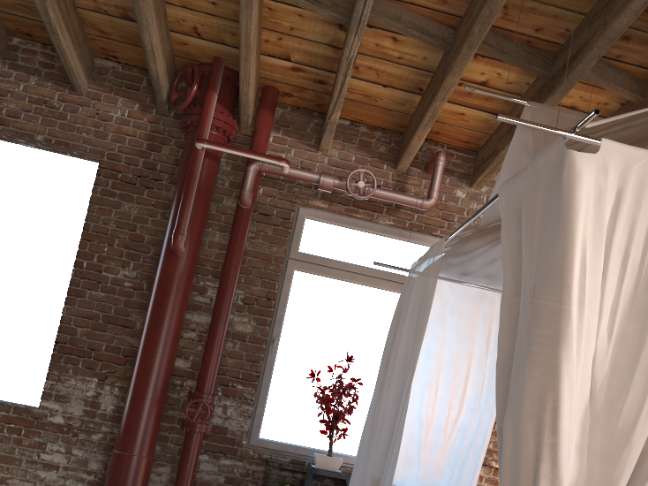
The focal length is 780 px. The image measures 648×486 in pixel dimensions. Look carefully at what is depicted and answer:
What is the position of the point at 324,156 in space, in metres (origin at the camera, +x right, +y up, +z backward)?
(0.00, 0.62, -5.86)

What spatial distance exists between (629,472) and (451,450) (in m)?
2.21

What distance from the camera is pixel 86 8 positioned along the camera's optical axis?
5.21 m

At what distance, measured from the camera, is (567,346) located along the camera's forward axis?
2.07 m

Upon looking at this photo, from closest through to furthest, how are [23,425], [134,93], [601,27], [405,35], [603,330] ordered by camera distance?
[603,330] → [601,27] → [405,35] → [23,425] → [134,93]

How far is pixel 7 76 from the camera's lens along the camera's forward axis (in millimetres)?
5750

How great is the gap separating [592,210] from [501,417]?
2.27 ft

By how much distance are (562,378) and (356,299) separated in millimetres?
3727

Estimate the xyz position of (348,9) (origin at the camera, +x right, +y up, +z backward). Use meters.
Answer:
(0.13, 1.28, -4.49)

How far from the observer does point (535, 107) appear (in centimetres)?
330

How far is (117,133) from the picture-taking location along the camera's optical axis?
18.9ft

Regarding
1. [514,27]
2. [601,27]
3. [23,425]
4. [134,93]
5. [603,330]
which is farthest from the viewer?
[134,93]

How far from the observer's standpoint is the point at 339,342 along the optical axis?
5668mm

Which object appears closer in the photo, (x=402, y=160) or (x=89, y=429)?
(x=89, y=429)

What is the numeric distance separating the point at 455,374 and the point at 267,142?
2236 mm

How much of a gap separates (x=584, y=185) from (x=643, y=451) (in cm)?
79

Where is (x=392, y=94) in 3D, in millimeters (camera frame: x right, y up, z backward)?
(459, 992, -5398)

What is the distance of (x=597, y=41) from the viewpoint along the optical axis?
388 cm

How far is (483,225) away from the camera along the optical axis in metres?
3.66

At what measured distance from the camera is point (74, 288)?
5.49 m

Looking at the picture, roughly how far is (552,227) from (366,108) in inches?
141

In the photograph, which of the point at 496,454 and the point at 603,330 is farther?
the point at 496,454
